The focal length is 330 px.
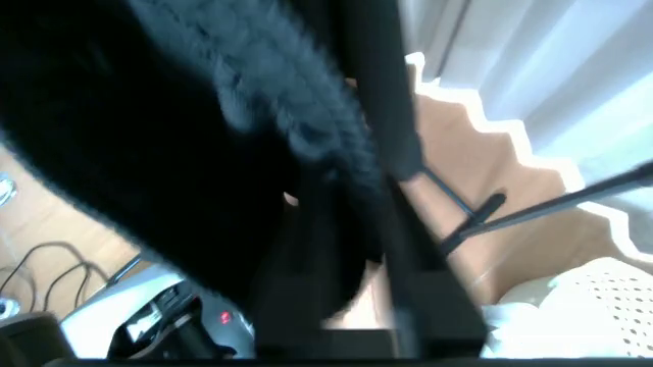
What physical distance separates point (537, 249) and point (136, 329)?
47.51 inches

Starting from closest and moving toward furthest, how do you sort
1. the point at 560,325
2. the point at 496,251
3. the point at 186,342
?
the point at 560,325, the point at 186,342, the point at 496,251

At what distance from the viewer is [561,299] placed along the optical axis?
2.349 ft

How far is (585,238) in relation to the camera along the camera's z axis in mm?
1046

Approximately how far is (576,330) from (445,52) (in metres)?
0.81

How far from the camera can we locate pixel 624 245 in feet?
3.37

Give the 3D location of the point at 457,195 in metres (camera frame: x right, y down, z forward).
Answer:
(0.452, 0.032, 1.127)

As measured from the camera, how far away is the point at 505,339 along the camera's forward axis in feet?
2.36

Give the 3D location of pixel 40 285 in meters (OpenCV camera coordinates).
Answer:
(-1.048, 0.370, 1.228)

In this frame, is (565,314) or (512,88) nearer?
(565,314)

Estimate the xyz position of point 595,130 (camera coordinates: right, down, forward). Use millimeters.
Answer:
(722, -147, 880)

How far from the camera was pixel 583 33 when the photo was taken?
28.28 inches

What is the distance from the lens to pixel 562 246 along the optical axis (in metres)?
1.05

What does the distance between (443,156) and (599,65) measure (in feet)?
1.62

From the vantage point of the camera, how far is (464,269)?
1070 mm

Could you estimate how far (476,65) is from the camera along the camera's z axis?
1.04 meters

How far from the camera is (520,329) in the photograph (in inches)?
27.55

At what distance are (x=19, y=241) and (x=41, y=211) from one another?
5.17 inches

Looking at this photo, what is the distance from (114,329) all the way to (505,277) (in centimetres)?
113.8

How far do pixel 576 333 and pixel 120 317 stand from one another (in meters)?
1.08

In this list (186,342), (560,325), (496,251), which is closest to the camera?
(560,325)

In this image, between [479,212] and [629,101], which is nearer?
[629,101]
